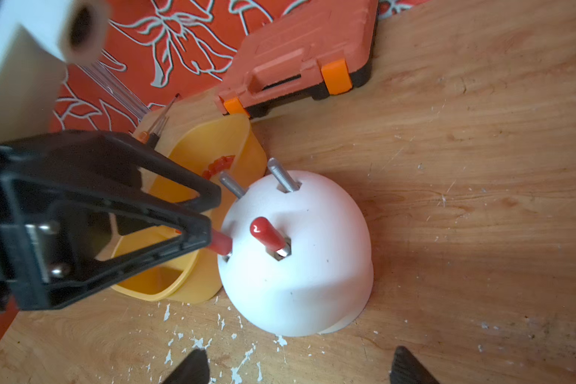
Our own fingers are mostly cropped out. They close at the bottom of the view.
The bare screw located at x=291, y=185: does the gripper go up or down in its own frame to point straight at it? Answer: It's up in the gripper's frame.
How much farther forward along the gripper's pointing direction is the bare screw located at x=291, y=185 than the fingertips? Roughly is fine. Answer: 9cm from the fingertips.
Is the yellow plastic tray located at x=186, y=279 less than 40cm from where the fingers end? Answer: yep
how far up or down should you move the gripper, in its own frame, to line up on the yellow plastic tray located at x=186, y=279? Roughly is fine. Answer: Shift 8cm down.
